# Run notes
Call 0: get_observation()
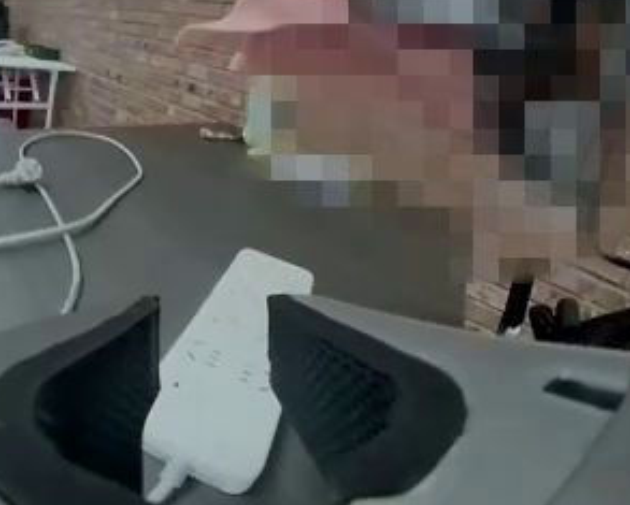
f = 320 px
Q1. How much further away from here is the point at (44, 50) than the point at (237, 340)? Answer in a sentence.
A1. My estimate is 1.040 metres.

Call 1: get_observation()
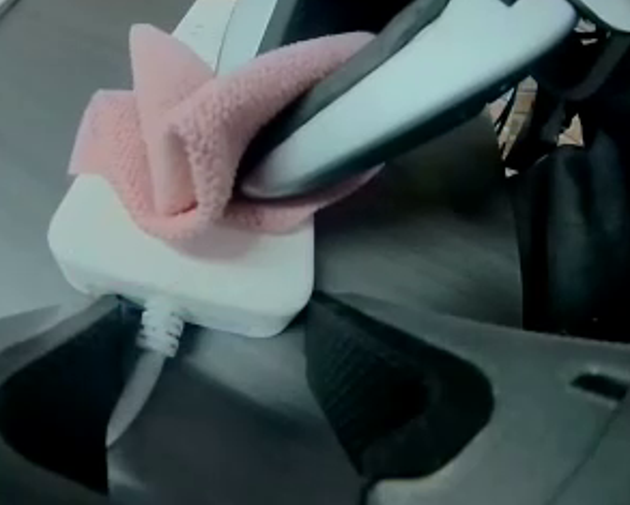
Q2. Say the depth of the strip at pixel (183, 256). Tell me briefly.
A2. Estimated at 0.092 metres.

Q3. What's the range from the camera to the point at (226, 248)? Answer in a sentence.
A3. The camera is 0.099 metres from the point at (226, 248).

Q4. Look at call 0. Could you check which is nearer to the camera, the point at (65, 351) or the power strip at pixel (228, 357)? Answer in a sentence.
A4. The point at (65, 351) is closest.

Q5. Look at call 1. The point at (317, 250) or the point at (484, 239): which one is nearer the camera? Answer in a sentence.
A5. It looks like the point at (317, 250) is nearer.

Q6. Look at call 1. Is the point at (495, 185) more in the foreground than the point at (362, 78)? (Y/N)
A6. N.

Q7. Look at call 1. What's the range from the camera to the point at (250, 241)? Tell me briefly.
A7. Looks like 0.107 metres.

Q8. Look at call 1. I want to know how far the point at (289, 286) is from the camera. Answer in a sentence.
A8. It's roughly 0.101 metres from the lens.

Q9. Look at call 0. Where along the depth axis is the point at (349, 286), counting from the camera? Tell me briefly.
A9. Looks like 0.439 metres.

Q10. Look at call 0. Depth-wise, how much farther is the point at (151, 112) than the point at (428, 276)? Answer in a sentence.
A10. My estimate is 0.653 metres.

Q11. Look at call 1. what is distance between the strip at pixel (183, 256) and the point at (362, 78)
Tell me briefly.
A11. Around 0.078 metres.

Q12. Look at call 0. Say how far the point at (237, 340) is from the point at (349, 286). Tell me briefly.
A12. approx 0.206 metres

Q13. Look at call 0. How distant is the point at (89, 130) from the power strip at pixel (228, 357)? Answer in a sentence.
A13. It comes to 0.646 metres.

